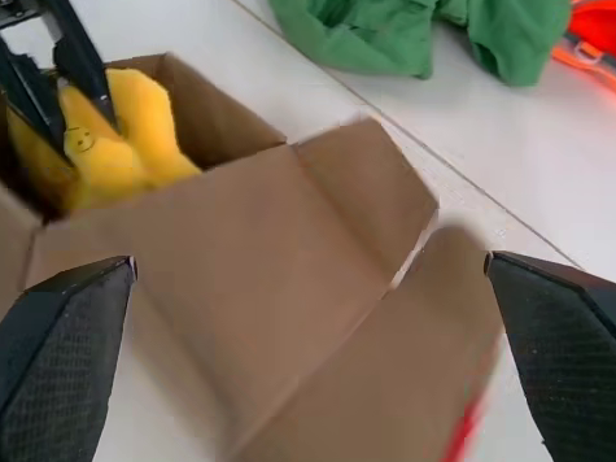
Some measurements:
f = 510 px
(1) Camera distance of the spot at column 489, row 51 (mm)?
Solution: Approx. 476 mm
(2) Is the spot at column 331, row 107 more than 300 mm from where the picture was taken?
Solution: Yes
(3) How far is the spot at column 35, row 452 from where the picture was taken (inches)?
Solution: Approx. 2.4 in
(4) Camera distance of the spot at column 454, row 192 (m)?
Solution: Approx. 0.371 m
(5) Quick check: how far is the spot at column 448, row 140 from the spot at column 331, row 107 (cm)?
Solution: Approx. 9.6 cm
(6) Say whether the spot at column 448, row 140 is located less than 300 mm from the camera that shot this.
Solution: No
